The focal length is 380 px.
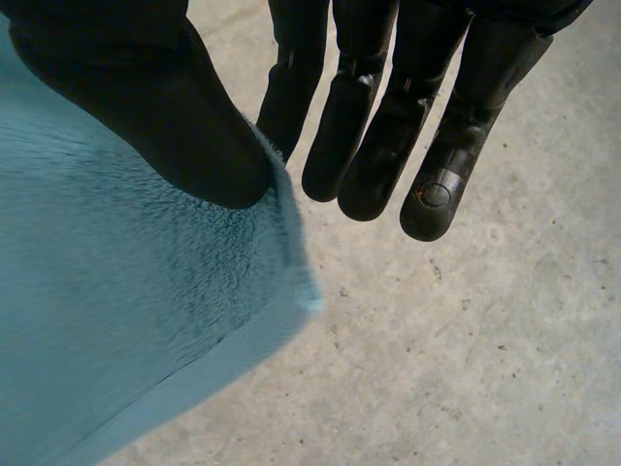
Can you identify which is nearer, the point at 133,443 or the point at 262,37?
the point at 133,443

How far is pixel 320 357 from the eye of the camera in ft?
1.846

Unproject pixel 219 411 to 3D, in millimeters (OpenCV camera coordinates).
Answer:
(-119, 247, 519)

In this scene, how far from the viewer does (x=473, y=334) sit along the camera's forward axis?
0.622 m

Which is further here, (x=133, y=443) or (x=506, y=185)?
(x=506, y=185)

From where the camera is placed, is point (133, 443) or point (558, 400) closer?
point (133, 443)

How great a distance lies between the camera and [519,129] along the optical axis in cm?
70.6

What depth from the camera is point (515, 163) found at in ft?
2.272

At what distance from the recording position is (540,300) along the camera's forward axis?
658 mm

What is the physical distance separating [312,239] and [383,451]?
332 millimetres

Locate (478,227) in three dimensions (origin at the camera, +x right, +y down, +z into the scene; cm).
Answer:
(29.6, -0.4, 65.6)

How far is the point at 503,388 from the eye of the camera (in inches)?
24.26

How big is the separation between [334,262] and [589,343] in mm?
480

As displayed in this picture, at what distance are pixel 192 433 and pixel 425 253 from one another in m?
0.435

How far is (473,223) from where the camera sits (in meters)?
0.655

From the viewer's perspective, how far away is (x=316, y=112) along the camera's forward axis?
63.2cm

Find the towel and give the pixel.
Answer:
[126, 319]

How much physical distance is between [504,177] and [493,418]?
0.408 meters
